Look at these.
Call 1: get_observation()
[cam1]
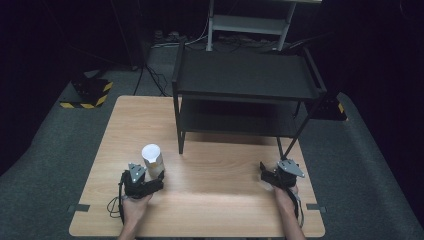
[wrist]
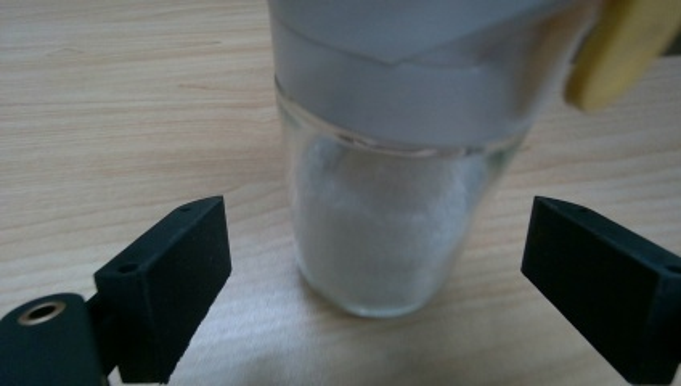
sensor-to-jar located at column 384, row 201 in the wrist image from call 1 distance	12 cm.
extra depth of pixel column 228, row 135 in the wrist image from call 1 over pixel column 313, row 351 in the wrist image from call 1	10 cm.
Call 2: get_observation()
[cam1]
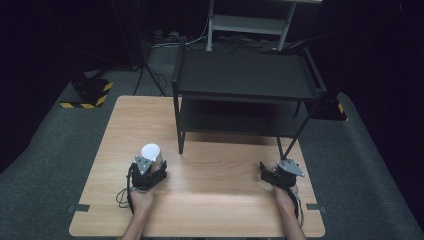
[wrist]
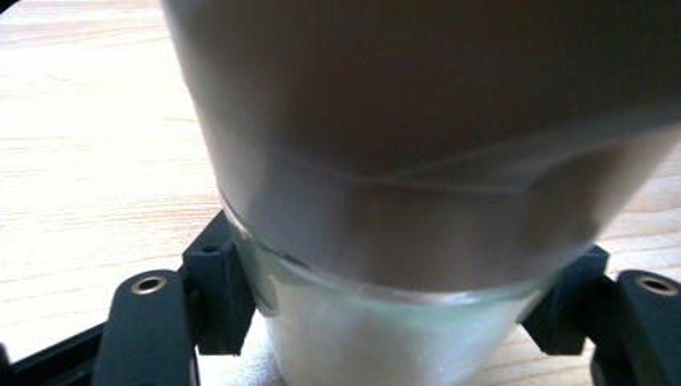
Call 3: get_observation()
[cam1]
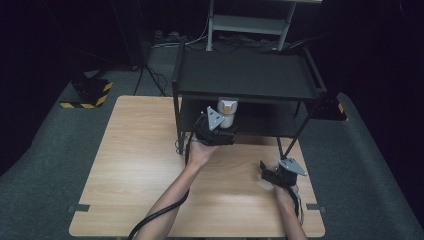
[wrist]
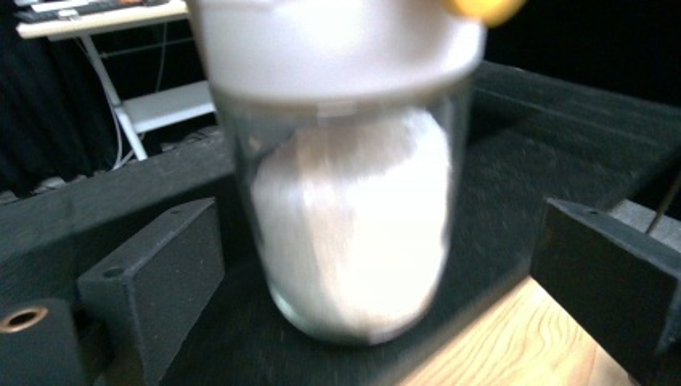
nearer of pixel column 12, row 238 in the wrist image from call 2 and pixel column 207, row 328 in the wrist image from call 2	Pixel column 207, row 328 in the wrist image from call 2.
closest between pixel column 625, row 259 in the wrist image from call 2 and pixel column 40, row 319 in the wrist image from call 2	Pixel column 40, row 319 in the wrist image from call 2.
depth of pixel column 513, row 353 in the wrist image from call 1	16 cm.
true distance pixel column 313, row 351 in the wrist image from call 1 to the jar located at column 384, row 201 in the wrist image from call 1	8 cm.
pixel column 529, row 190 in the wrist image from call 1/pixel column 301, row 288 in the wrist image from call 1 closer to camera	Pixel column 301, row 288 in the wrist image from call 1.
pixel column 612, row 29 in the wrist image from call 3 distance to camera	57 cm.
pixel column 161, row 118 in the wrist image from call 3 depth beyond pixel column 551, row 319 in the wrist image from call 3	124 cm.
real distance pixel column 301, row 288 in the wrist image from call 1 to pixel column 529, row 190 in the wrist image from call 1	16 cm.
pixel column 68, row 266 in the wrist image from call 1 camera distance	18 cm.
